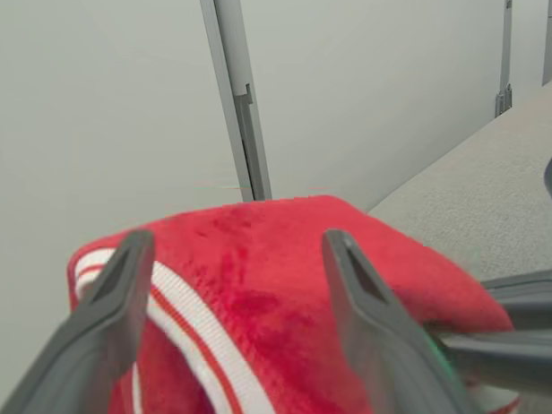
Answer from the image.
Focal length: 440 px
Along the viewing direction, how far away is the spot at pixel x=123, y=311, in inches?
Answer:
~3.2 in.
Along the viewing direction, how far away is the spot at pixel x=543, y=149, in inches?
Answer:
~24.8 in.
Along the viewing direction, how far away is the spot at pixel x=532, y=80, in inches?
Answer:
~52.0 in.
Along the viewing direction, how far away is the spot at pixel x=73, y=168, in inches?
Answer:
~22.0 in.
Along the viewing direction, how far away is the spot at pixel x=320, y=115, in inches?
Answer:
~34.8 in.
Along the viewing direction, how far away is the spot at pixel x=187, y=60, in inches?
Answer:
~25.5 in.
